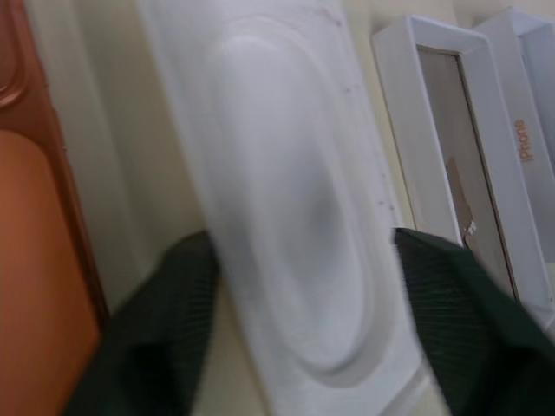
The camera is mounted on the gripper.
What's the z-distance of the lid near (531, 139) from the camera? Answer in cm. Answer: 24.1 cm or so.
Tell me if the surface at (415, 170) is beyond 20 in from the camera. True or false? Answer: False.
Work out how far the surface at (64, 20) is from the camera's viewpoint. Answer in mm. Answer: It's roughly 89 mm from the lens.
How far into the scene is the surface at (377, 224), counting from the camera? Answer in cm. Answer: Around 15.0 cm.
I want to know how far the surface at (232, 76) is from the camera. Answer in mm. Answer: 112 mm or so.
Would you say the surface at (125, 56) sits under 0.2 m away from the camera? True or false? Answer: True.
